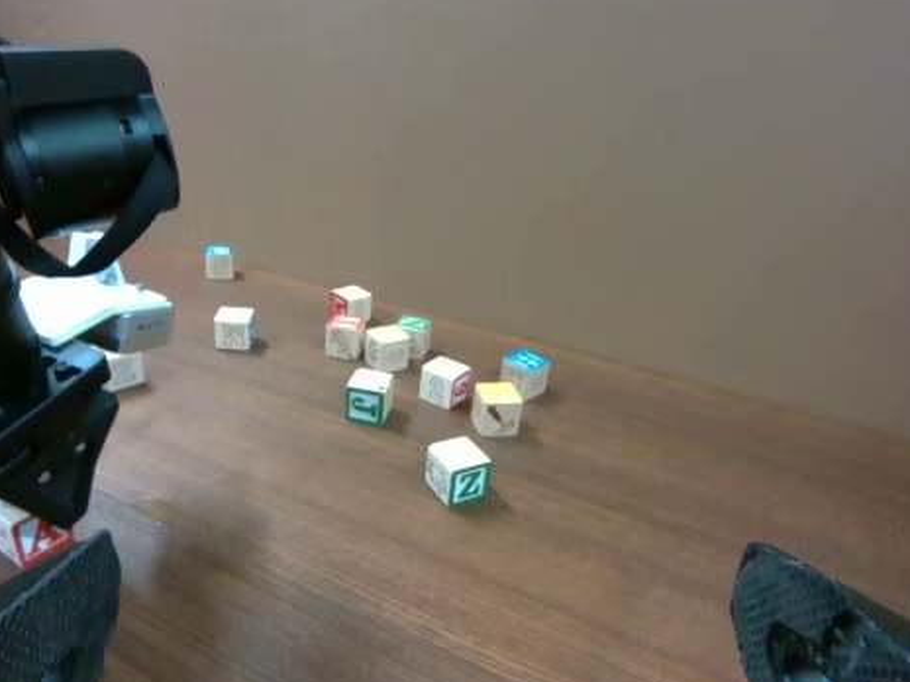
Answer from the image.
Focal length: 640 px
Question: In the real world, how wide is the pale wooden cube at (457, 469)?
(a) 41 mm (b) 84 mm (c) 20 mm (d) 10 mm
Answer: a

Question: Say which is nearer to the lens: the letter-A cube at (369, 387) or the pale wooden cube at (457, 469).
(a) the pale wooden cube (b) the letter-A cube
Answer: a

